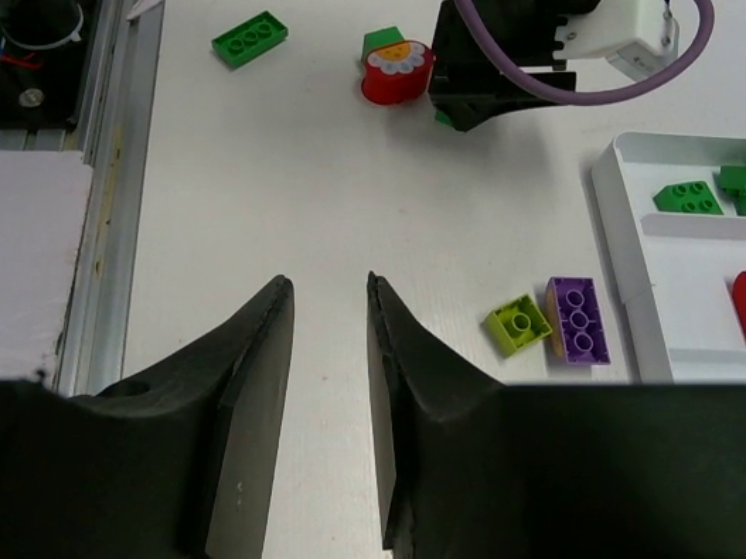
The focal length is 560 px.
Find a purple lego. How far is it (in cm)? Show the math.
Position in the image: (574, 314)
Opposite edges: (565, 278), (584, 364)
Size in the image = √((584 - 565)² + (364 - 278)²) = 88 px
Real size ≈ 6.3 cm
Distance = focal length × real size / size in the image = 560 × 6.3 / 88 = 40.1 cm
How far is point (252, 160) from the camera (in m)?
0.45
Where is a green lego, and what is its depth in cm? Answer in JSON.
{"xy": [256, 36], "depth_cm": 50.2}
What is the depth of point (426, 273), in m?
0.42
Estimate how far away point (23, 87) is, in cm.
45.7
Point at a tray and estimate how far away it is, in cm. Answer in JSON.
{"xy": [678, 262], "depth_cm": 43.7}
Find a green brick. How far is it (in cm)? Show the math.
Position in the image: (694, 198)
Opposite edges: (654, 198), (714, 198)
Size in the image = 714 - 654 = 60 px
Real size ≈ 4.7 cm
Distance = focal length × real size / size in the image = 560 × 4.7 / 60 = 43.9 cm
